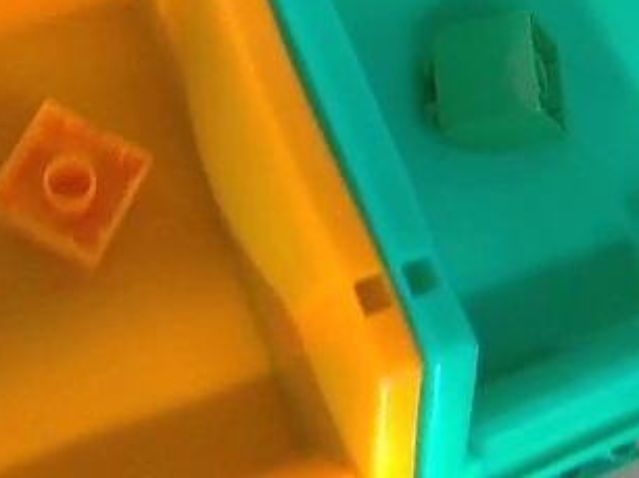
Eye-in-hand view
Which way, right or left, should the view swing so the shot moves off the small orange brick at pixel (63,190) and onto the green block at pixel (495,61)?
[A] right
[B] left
A

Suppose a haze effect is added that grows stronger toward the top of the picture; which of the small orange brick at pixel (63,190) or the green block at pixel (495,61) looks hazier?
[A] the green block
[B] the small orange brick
A

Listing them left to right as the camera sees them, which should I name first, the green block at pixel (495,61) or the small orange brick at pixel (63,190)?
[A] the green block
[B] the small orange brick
B

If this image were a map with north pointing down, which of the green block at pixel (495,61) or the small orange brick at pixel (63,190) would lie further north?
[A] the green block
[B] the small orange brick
B

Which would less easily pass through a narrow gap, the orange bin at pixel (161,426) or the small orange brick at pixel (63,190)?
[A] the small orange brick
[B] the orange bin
B

